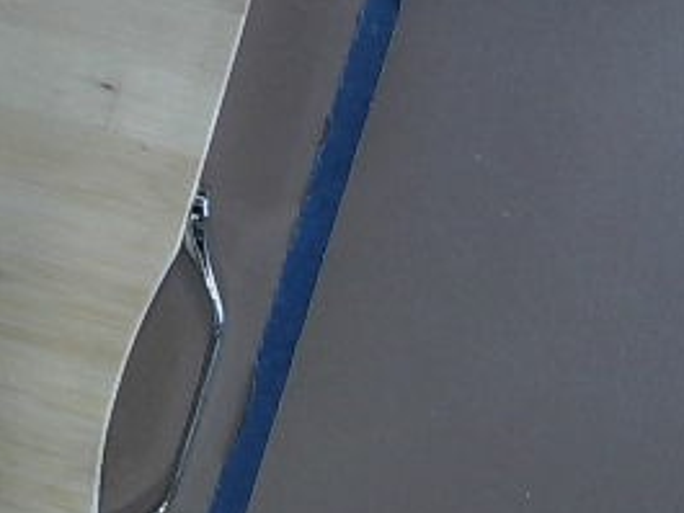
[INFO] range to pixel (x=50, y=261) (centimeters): 31
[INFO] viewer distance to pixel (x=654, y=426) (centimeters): 36
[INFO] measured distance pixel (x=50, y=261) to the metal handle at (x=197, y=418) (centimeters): 6
